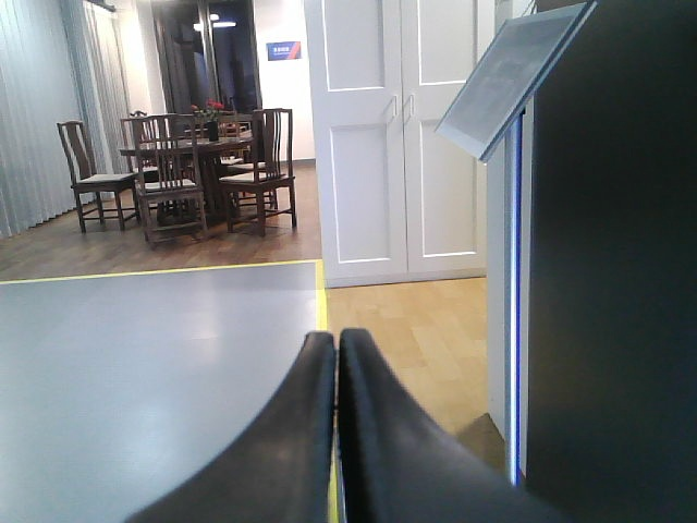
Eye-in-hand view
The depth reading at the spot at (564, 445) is 1.0 m.
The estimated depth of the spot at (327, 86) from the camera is 2.5 m.
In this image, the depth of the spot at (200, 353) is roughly 2.3 m.
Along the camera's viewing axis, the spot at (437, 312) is 2.4 m out.
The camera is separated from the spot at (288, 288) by 3.0 m.
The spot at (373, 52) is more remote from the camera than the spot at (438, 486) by 2.4 m.
